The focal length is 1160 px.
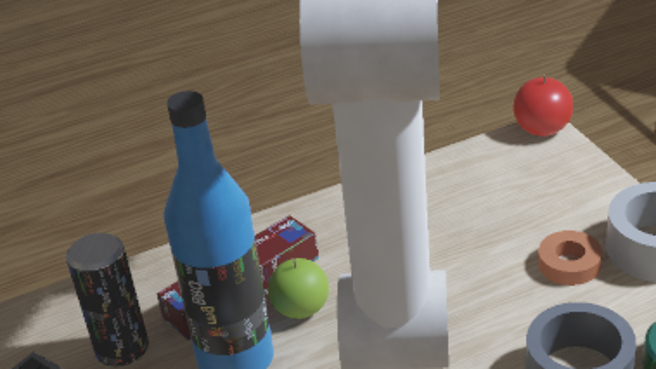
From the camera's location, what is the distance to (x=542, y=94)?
1.368 metres

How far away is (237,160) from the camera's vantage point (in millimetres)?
2822

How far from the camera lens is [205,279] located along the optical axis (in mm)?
1046

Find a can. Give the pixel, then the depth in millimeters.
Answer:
(108, 298), 1103 millimeters

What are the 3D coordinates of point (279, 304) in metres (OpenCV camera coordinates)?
(-0.048, 0.120, 1.165)

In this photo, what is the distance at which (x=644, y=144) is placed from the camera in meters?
2.730

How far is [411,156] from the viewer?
0.794 m

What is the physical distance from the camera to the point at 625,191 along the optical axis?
123.2 centimetres

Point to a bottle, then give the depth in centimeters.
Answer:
(215, 253), 102.8 centimeters

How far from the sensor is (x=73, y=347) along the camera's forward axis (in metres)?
1.189

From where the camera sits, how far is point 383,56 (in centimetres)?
72.3

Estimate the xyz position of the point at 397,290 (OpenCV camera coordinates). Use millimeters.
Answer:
(52, 79, 866)

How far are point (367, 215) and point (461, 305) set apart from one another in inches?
15.41
